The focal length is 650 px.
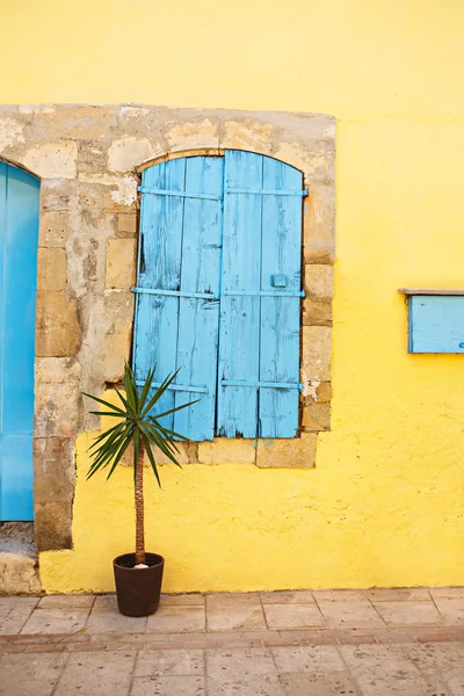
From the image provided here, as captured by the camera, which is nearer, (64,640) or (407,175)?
(64,640)

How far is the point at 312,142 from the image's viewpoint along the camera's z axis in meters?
4.13

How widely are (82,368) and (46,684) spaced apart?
1.76 meters

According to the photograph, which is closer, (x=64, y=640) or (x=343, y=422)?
(x=64, y=640)

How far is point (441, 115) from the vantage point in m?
4.22

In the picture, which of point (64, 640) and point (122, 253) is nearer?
point (64, 640)

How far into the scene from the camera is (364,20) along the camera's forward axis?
4.21 metres

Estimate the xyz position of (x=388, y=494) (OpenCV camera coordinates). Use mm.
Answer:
(988, 929, 4109)

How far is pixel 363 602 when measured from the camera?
387 centimetres

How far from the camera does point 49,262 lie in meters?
3.98

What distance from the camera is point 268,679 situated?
2.97 metres

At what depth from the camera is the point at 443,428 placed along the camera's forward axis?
4.16 meters

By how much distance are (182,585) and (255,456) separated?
900mm

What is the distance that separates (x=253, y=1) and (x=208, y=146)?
1.01 m

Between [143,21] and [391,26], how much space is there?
5.26ft

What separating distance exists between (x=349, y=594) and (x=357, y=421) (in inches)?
41.7

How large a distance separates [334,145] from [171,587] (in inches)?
116

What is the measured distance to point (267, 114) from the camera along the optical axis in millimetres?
4113

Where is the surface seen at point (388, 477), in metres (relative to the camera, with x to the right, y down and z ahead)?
(0.99, 0.82, 4.11)

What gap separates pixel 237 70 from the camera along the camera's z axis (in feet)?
13.5

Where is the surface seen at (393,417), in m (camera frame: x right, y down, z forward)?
(1.03, 0.44, 4.14)
